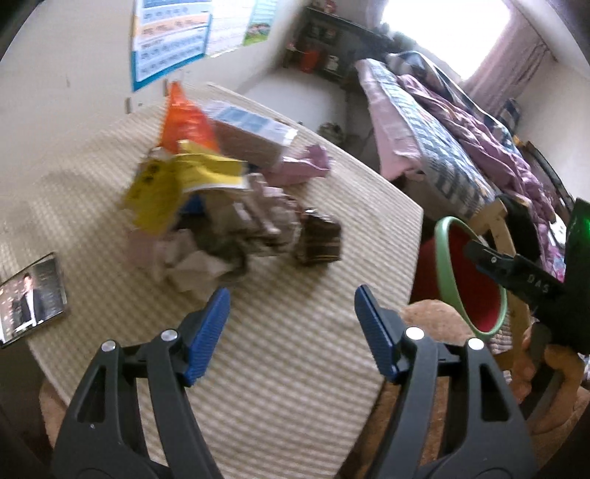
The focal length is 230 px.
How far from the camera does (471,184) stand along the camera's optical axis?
1.628 feet

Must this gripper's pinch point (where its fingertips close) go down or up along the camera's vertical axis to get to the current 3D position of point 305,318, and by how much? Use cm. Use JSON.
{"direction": "down", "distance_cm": 5.2}

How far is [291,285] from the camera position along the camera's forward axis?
0.758 feet

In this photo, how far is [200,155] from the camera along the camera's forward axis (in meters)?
0.149

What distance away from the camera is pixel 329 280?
9.74 inches

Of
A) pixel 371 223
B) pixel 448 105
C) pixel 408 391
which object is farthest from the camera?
pixel 448 105

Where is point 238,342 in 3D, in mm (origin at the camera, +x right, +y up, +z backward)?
(-50, -100, -183)

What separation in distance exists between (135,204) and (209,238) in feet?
0.238

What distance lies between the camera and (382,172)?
55.0 centimetres

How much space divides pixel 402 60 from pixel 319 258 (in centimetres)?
167.9

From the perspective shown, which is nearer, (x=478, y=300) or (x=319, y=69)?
(x=478, y=300)

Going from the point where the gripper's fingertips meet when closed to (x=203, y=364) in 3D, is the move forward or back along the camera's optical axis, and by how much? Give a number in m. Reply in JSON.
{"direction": "back", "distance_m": 0.065}

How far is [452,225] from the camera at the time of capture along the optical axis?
0.367m

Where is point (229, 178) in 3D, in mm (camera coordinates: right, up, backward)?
(-44, 37, -149)

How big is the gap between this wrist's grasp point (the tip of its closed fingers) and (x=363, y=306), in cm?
4.9

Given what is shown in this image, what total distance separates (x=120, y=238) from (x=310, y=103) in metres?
1.637

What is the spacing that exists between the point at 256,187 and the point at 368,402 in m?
0.244

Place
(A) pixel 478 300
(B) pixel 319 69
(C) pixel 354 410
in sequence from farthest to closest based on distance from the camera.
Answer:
(B) pixel 319 69 > (A) pixel 478 300 > (C) pixel 354 410

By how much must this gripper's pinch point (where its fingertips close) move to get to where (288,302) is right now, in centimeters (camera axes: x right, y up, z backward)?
(-0.5, -3.6, -8.9)

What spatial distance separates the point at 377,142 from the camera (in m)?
0.669

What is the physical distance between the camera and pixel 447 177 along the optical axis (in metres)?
0.456

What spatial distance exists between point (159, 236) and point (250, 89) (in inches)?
61.68

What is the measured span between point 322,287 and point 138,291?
191 millimetres

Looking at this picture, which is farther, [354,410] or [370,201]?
[370,201]

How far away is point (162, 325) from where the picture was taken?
16.7cm

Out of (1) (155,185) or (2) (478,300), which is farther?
(2) (478,300)

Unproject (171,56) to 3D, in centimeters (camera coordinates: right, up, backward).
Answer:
(-38.3, 54.8, -47.2)
